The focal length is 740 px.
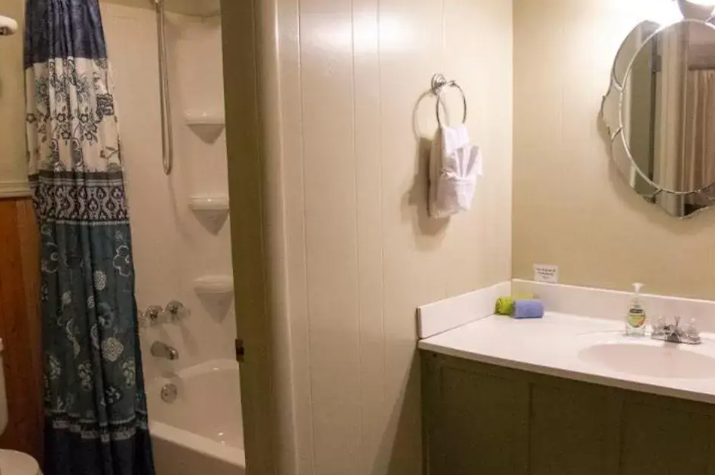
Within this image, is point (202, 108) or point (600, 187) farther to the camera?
point (202, 108)

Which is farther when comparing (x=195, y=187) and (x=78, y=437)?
(x=195, y=187)

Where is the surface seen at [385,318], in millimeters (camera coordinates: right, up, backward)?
(86, -227, -2069)

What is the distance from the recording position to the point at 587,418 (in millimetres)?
1852

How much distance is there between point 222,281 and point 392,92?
1.57 metres

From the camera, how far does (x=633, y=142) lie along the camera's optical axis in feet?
7.21

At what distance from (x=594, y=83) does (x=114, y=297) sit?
1839 millimetres

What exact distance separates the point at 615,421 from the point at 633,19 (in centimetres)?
121

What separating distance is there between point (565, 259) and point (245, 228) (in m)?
1.13

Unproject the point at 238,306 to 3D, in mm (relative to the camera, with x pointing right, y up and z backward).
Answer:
(-274, -168, -1846)

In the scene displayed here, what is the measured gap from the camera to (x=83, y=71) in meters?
2.81

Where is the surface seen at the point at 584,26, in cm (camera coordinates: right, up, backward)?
(72, 67, -228)

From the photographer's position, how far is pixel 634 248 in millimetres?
2228

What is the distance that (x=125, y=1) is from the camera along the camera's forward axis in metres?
3.21

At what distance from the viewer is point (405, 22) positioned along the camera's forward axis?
6.74ft

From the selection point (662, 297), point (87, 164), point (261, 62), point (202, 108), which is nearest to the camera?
point (261, 62)

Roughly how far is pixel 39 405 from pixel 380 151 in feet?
6.16

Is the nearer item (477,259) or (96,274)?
(477,259)

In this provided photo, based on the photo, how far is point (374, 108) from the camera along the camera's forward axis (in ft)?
6.51

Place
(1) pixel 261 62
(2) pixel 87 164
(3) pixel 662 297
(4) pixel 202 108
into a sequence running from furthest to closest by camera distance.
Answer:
(4) pixel 202 108, (2) pixel 87 164, (3) pixel 662 297, (1) pixel 261 62

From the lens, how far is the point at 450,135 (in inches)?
82.8

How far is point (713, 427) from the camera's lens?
1.63 metres

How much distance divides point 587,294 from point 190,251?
5.87 feet
